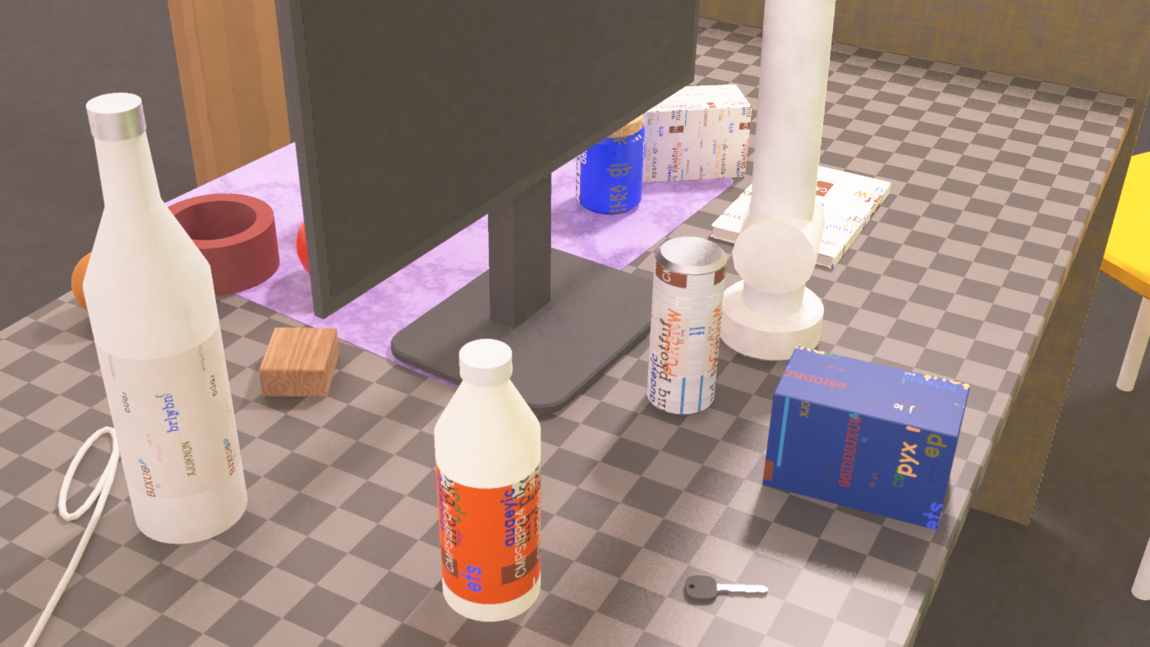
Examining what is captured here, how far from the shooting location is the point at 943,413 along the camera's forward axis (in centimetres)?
84.7

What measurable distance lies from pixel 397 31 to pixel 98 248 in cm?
22.6

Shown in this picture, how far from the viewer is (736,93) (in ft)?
4.33

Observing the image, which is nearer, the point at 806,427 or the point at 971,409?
the point at 806,427

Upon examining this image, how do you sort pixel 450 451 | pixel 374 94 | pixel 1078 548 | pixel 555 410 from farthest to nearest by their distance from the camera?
pixel 1078 548 > pixel 555 410 > pixel 374 94 > pixel 450 451

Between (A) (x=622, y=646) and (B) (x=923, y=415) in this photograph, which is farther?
(B) (x=923, y=415)

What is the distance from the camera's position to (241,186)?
1296 millimetres

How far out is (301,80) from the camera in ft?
2.41

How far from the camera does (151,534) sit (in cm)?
84.7

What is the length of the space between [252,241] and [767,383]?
18.30 inches

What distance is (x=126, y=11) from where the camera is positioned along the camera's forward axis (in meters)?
3.82

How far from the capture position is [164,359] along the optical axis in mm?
768

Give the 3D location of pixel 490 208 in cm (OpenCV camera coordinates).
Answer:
(-6.4, -8.7, 95.1)

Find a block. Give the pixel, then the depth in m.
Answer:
(299, 362), 0.983 m

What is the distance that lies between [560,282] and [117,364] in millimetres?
448

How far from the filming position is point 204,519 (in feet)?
2.76

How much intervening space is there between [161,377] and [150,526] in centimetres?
12.8

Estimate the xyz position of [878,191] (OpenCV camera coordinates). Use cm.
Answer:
(31.0, -13.5, 128.3)
